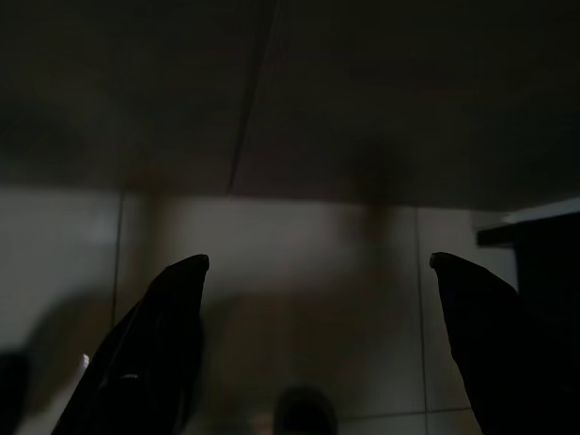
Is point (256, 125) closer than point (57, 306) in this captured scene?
Yes

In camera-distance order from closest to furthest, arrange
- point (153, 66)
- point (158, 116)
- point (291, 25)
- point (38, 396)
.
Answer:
point (291, 25), point (153, 66), point (158, 116), point (38, 396)

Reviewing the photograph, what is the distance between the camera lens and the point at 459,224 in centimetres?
70.4

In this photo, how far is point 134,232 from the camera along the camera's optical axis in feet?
1.906

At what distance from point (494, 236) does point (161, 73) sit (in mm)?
643

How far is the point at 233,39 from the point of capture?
0.217 metres

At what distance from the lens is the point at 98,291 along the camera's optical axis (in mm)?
557

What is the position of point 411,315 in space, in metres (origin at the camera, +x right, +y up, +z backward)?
(0.211, -0.169, -0.660)

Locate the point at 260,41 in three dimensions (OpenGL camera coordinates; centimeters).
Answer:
(-1.7, 10.3, -21.8)

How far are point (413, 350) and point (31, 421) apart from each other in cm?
57.7

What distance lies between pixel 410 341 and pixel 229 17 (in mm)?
605

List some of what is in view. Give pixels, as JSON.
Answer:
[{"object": "pale floor tiles", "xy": [270, 273]}]

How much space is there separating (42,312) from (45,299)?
0.060ft

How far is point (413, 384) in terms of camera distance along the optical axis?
642 mm

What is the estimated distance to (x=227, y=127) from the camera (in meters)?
0.331

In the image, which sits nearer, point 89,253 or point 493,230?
point 89,253

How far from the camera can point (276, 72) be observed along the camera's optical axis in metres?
0.250

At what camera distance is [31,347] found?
529 millimetres
